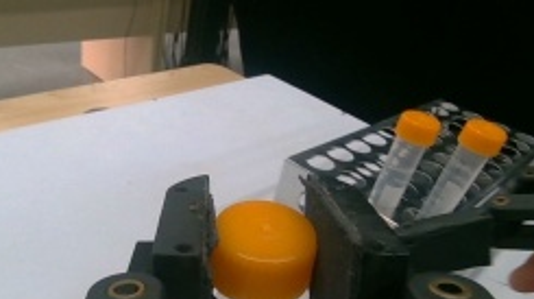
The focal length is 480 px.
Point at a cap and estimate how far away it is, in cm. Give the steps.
Location: (419, 125)
Endpoints: (399, 118), (436, 136)
Size in the image = √((436 − 399)² + (136 − 118)²) = 41 px
Real size ≈ 2.1 cm
Depth = focal length × real size ÷ size in the image = 480 × 2.1 ÷ 41 = 24.6 cm
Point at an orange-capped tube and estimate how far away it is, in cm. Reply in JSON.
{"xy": [262, 260], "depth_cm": 9.3}
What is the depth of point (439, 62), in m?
1.016
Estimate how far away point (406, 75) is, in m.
1.088
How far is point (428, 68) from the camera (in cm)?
103.8
